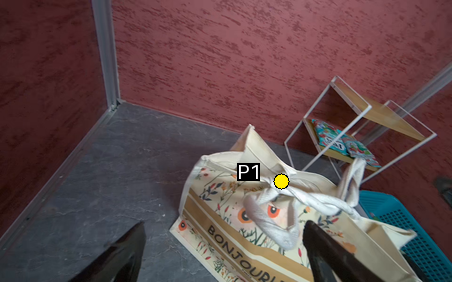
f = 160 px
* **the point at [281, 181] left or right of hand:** right
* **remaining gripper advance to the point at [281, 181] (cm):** 12.7
